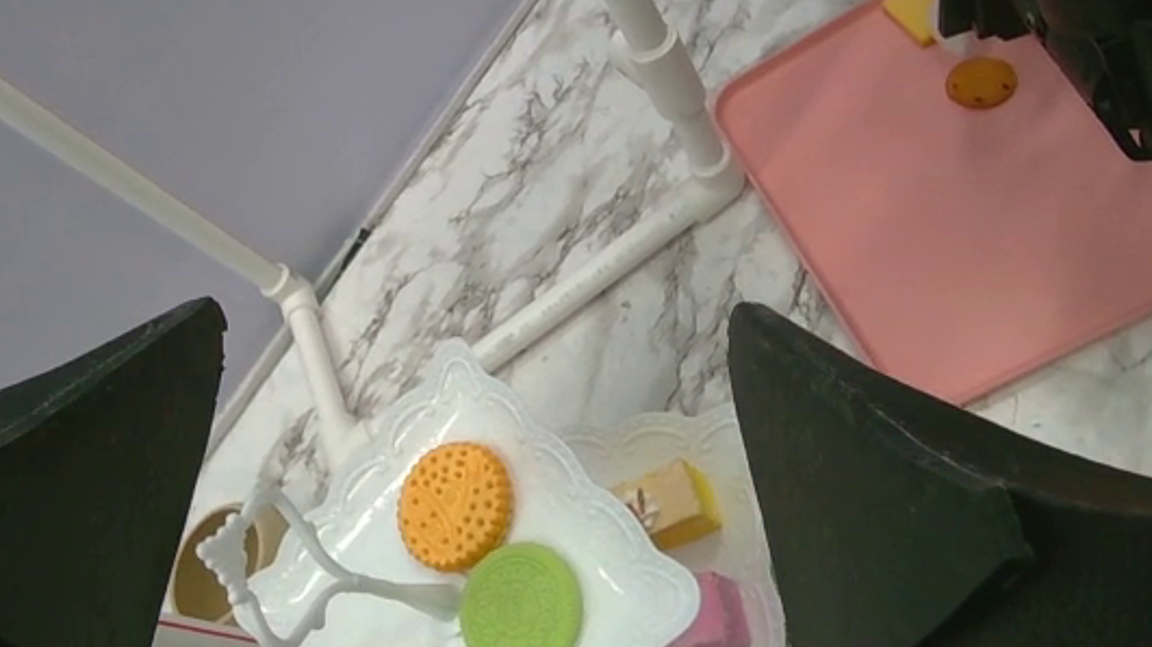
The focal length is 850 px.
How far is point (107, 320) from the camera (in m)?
0.710
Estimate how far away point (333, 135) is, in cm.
79.5
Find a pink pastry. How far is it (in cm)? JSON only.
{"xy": [723, 622], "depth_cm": 35.2}
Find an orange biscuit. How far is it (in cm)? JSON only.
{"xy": [456, 502], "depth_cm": 32.2}
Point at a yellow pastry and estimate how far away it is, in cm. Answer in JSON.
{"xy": [662, 502], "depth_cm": 38.4}
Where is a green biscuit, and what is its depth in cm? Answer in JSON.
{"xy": [521, 613], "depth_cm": 29.1}
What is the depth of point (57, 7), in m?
0.601
